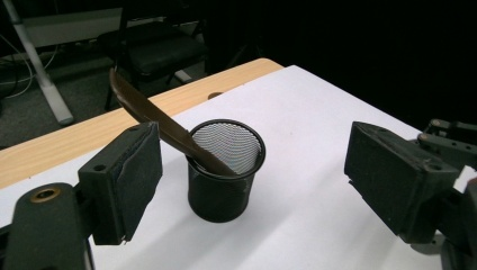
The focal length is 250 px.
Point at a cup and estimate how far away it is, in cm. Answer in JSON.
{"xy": [219, 192], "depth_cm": 26.5}
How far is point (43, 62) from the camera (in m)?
1.59
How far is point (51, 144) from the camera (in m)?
0.39
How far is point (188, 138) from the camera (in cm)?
24.9
